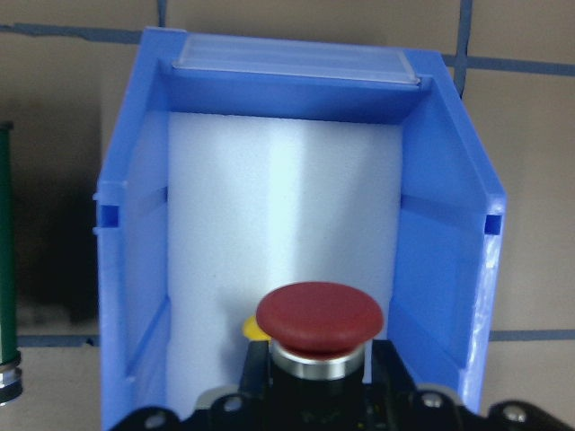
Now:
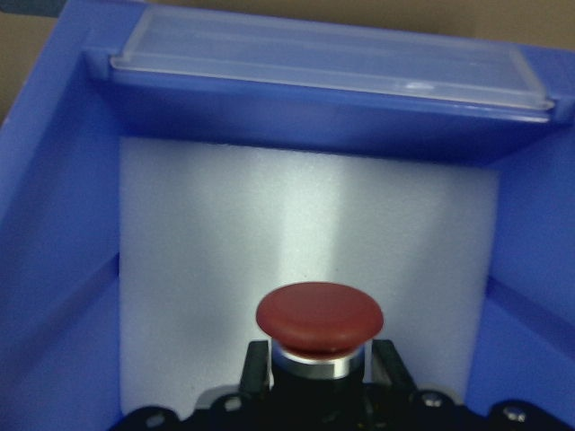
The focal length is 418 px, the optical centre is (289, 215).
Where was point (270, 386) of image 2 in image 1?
moved
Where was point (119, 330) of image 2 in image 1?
[169, 236]
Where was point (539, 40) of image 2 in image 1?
[427, 47]
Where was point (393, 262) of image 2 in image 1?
[340, 186]
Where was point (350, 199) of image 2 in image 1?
[311, 147]
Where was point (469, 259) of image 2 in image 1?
[388, 182]
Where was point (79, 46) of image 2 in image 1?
[155, 56]
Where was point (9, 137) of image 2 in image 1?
[131, 99]
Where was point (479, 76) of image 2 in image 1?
[377, 66]
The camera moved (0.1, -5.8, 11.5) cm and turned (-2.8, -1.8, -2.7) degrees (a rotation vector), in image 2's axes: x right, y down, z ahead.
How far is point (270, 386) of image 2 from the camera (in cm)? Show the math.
In image 1: it moved, so can't triangulate
Depth by eye ≈ 13.6 cm
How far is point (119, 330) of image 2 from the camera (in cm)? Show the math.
In image 1: (169, 236)
Lens distortion: small
Corrected for the turn = (169, 236) rotated by (2.8, 1.8, 2.7) degrees = (183, 210)
Disparity in y = 210 - 330 = -120 px
Pixels from centre = 210 - 215 = -5 px
Depth = (focal length · move down - pixels from centre · move ahead) / disparity = (418 · (-5.8) - (-5) · 11.5) / (-120) = (-2424.4 - (-57.5)) / (-120) = -2366.9 / (-120) = 19.7 cm
